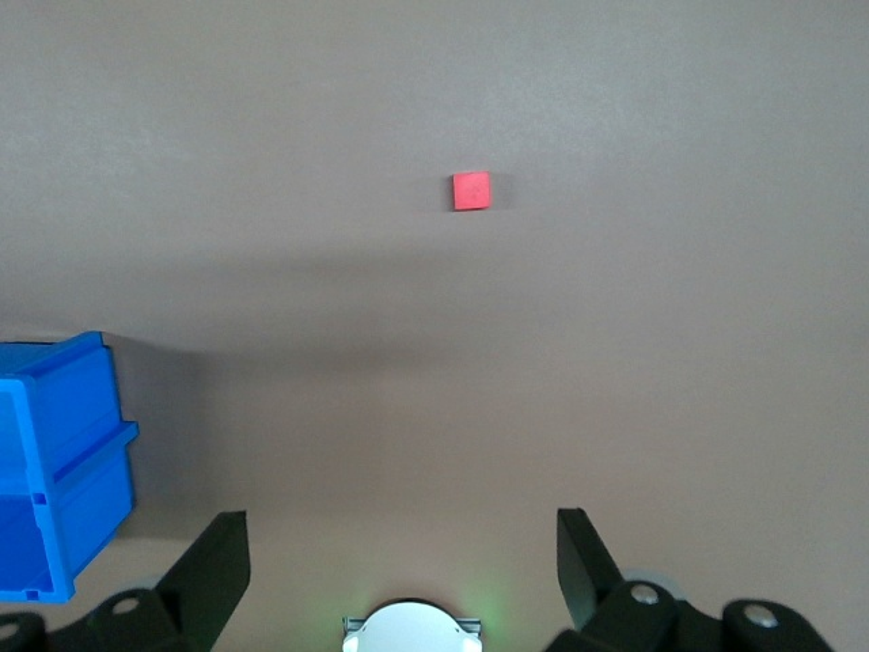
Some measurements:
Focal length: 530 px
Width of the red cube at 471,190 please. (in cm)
Approx. 3.5 centimetres
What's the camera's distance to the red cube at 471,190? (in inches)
Approx. 20.5 inches
